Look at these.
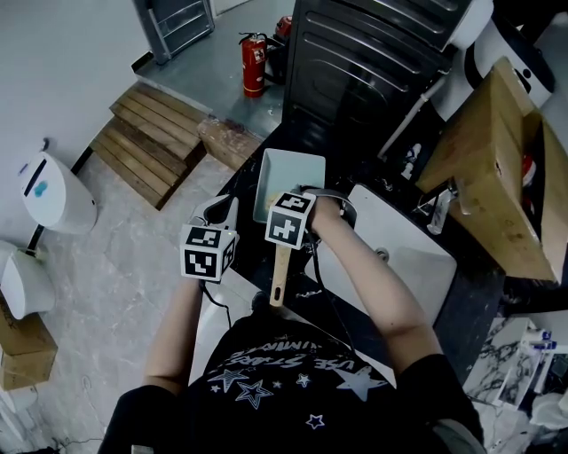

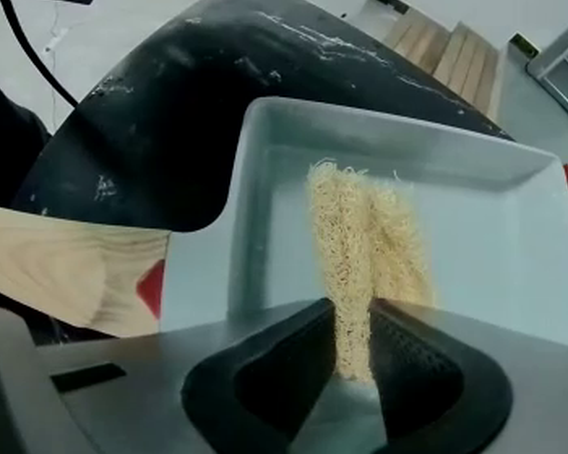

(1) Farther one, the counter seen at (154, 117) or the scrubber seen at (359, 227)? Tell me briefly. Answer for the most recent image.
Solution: The counter is more distant.
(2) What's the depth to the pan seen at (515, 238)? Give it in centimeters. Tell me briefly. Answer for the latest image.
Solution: Approximately 12.1 cm.
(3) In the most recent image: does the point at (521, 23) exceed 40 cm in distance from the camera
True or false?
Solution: True
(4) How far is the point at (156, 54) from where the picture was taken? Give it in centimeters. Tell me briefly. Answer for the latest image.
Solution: Maybe 13.9 cm.
